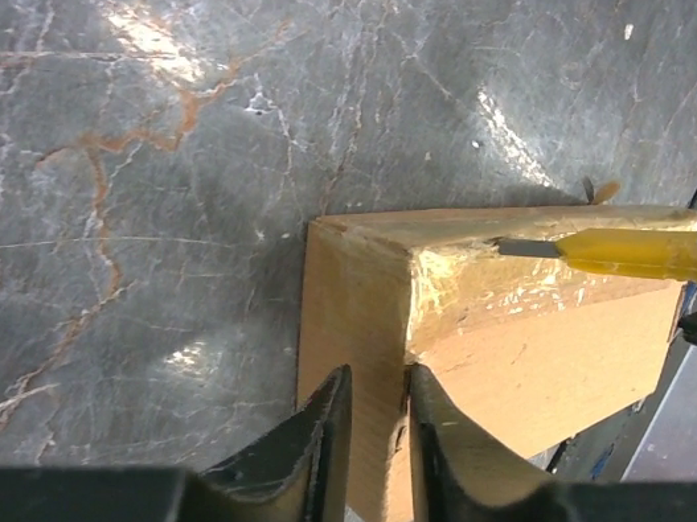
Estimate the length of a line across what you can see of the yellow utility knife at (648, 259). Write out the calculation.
Actual span ≈ 1.1 cm
Opposite edges: (647, 277), (652, 231)
Span in the image = sqrt((652 - 647)^2 + (277 - 231)^2) = 46 px
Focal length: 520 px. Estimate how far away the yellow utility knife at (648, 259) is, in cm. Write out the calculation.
Depth = focal length * actual span / span in the image = 520 * 1.1 / 46 = 12.4 cm
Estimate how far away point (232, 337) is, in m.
0.162
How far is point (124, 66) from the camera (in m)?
0.122
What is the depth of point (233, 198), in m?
0.148
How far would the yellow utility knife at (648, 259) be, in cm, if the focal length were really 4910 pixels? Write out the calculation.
Depth = focal length * actual span / span in the image = 4910 * 1.1 / 46 = 117.4 cm
